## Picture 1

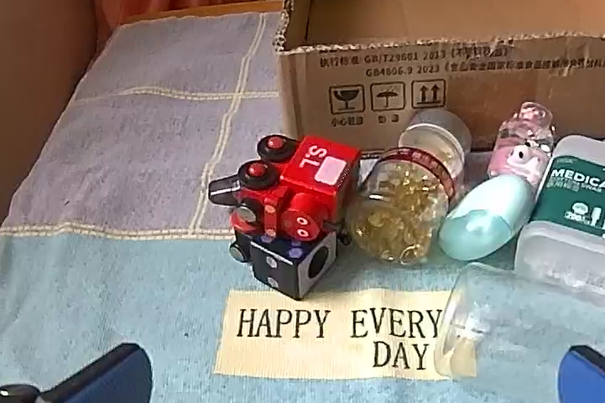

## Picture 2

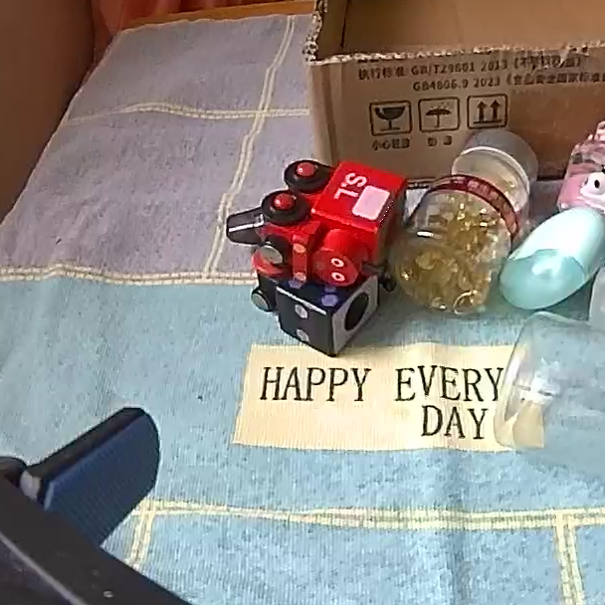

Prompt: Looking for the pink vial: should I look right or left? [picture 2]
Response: right

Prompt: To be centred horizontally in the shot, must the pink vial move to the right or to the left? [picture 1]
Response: left

